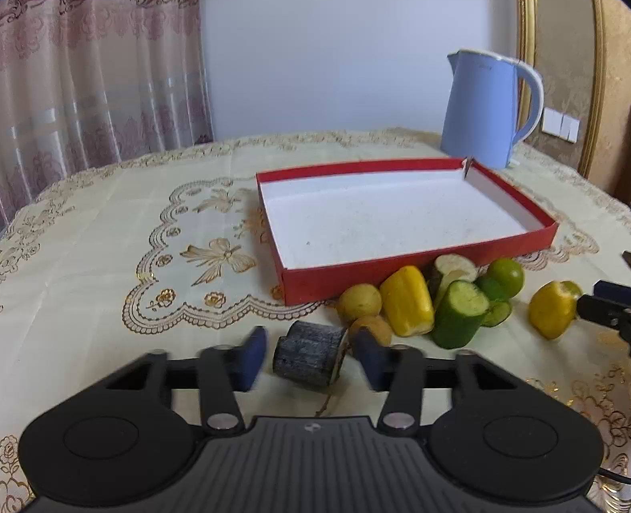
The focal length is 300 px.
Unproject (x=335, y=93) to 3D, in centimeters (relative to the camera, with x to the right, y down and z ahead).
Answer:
(8.2, -66.6, 110.0)

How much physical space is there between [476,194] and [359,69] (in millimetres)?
929

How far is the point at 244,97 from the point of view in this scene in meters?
1.138

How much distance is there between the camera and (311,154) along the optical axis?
496mm

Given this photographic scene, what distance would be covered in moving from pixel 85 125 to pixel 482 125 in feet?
3.459

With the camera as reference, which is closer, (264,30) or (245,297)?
(245,297)

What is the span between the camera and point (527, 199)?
306 mm

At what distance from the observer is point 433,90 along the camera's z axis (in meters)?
1.021

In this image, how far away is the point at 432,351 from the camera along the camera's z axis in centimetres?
18.3

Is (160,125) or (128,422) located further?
(160,125)

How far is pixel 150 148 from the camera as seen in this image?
38.20 inches

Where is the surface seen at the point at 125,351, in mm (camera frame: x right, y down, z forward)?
(-135, 67, 175)

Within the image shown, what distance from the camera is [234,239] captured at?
28.6 centimetres

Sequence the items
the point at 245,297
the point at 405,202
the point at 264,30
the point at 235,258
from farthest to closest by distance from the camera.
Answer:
the point at 264,30, the point at 405,202, the point at 235,258, the point at 245,297

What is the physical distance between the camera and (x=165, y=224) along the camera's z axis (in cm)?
31.4

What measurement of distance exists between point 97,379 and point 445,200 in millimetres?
405

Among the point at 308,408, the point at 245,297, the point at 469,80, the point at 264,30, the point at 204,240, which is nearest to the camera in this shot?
the point at 308,408

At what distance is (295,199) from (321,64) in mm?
982

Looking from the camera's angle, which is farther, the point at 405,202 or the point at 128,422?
the point at 405,202

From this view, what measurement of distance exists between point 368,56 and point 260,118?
20.79 inches

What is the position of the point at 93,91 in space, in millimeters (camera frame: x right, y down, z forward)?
(-664, -502, 610)

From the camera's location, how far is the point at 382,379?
9.3cm

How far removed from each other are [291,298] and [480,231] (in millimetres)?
231
